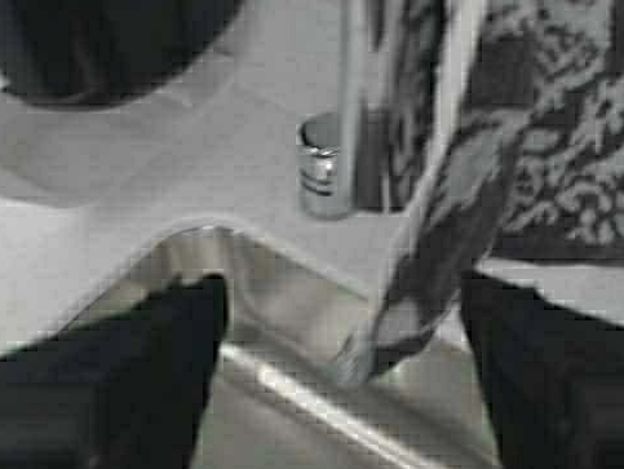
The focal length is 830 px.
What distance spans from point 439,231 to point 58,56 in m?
0.24

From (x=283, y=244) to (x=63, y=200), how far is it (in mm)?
143

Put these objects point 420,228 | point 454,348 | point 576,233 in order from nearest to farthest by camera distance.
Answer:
point 420,228 → point 576,233 → point 454,348

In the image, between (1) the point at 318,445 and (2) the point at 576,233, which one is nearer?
(2) the point at 576,233

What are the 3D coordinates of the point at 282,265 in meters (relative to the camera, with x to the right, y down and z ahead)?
(-0.017, 0.018, 0.476)

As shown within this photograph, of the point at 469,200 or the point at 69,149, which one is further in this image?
the point at 69,149

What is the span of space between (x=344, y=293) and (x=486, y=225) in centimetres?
22.7

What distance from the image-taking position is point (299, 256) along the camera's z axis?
478 mm

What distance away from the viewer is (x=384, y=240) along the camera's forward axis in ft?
1.59

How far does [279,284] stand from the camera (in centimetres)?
47.1

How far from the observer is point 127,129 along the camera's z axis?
561mm

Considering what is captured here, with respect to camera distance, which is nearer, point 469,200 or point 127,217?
point 469,200

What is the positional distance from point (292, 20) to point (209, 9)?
46 mm

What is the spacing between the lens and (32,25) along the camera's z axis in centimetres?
37.3

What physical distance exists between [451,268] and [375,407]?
237 millimetres

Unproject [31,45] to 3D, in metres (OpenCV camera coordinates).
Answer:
(-0.124, -0.084, 0.377)

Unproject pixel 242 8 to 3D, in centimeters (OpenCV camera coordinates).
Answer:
(-4.0, -13.1, 48.3)

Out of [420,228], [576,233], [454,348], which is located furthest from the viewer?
[454,348]

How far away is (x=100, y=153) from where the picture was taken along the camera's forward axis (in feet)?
1.80

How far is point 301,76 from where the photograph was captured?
486 mm

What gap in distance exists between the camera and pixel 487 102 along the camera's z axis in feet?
0.66

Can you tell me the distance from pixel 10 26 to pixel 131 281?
16.8 cm

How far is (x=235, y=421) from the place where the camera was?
53.4cm
